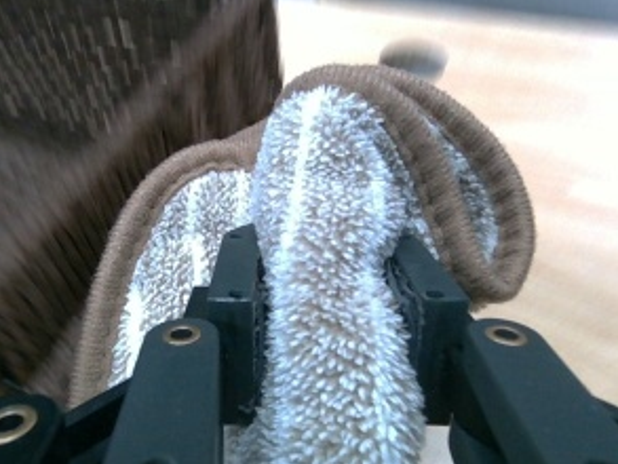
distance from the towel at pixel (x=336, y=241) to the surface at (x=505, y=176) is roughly 5 cm
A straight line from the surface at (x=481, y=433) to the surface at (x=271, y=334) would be 4 cm long.
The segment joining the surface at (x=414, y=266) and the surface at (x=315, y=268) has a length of 2 cm.
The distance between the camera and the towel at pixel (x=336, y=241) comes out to 8 cm.
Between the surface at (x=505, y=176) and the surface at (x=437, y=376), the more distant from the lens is the surface at (x=505, y=176).
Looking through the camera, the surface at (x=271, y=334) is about 8 cm away.
